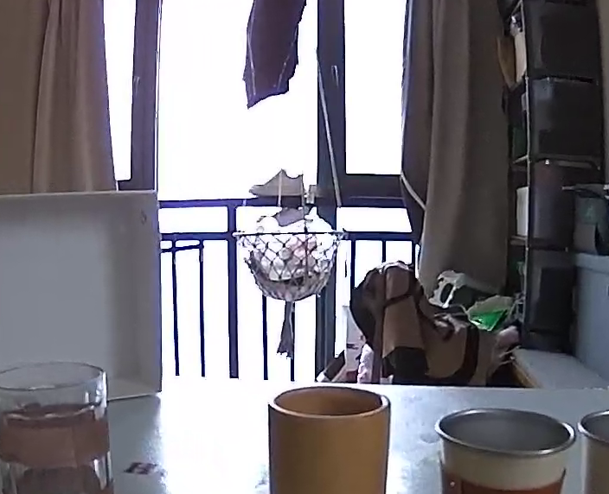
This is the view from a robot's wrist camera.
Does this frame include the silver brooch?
No.
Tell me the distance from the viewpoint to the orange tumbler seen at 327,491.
32 cm.
